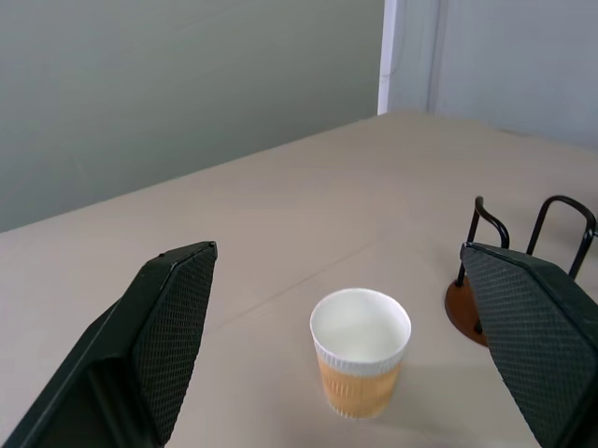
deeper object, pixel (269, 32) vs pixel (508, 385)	Pixel (269, 32)
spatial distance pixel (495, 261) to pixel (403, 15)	44.9 inches
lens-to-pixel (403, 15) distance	40.4 inches
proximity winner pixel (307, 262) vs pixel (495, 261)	Pixel (495, 261)
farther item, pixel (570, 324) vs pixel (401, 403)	Pixel (401, 403)
